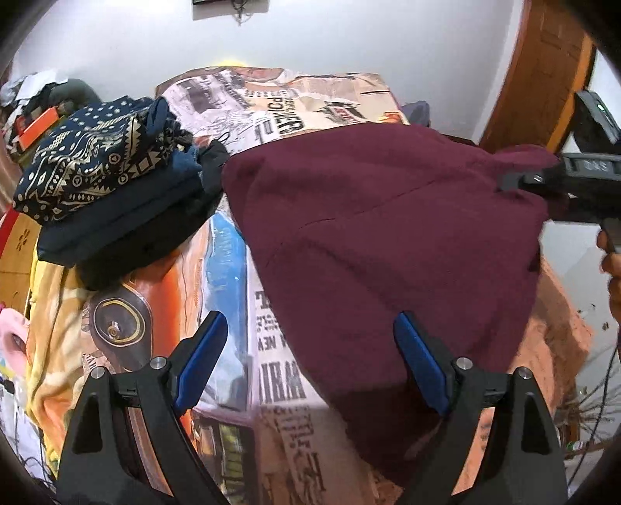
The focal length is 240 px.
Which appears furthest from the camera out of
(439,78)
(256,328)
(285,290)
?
(439,78)

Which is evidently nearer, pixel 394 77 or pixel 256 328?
pixel 256 328

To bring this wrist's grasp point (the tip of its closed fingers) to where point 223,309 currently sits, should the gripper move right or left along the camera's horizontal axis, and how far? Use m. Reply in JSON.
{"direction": "left", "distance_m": 0.076}

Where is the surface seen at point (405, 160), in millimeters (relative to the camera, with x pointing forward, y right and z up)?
(171, 76, 73)

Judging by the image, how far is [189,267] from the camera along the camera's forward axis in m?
0.237

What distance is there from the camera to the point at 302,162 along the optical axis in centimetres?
18.4

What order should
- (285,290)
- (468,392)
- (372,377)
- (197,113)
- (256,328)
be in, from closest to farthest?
(468,392), (372,377), (285,290), (256,328), (197,113)

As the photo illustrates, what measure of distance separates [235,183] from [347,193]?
0.112 meters

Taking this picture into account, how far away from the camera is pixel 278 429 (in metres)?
0.124

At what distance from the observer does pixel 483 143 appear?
1593 millimetres

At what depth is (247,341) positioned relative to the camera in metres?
0.171

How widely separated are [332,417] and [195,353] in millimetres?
100

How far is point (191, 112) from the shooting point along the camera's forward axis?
439mm

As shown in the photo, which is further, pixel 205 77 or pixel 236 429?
pixel 205 77

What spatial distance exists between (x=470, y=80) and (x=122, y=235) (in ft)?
7.409

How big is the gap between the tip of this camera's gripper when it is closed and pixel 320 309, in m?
0.011

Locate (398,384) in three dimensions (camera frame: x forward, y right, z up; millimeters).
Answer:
(106, 46, -71)

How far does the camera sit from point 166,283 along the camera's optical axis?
0.246 meters

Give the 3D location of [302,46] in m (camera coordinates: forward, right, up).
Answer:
(0.997, -0.050, 1.172)

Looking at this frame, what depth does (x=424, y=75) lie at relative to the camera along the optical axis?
47.66 inches

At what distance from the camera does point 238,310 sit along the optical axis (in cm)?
19.0

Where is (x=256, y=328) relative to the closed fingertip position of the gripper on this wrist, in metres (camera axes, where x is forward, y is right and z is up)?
(0.048, -0.043, -0.026)

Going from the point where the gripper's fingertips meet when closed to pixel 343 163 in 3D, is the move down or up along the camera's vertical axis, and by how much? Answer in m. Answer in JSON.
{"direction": "up", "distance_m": 0.103}

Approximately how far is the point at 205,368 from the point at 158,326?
0.193 metres

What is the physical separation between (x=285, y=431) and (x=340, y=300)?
0.096m

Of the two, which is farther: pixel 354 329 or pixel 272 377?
pixel 272 377

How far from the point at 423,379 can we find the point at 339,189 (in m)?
0.136
